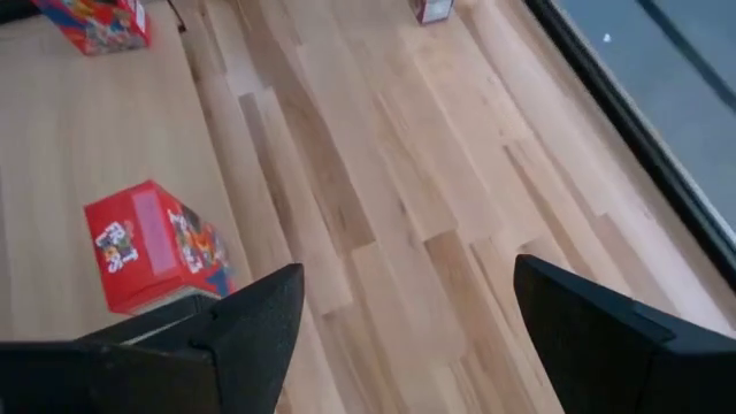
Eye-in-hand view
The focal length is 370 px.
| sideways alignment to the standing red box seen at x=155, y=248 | 14 cm left |
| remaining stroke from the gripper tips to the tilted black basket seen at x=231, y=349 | Can't see any tilted black basket |
